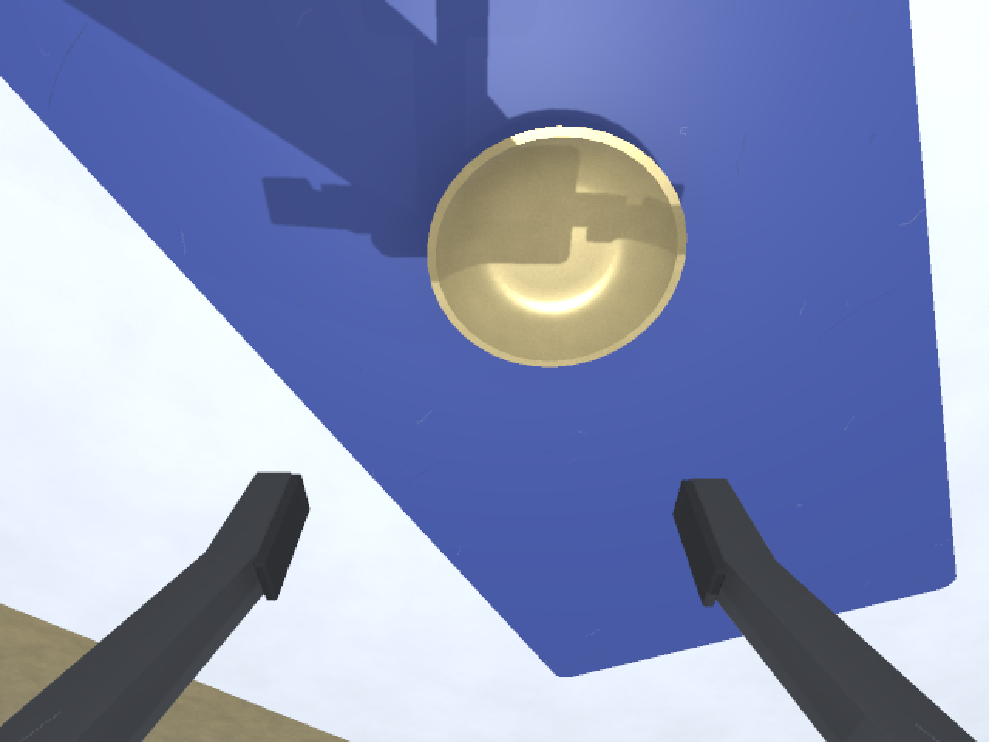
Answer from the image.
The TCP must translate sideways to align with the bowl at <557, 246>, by 23 mm right.
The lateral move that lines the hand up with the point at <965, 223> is 173 mm right.
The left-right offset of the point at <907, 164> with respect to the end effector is 143 mm right.
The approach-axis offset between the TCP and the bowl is 122 mm.
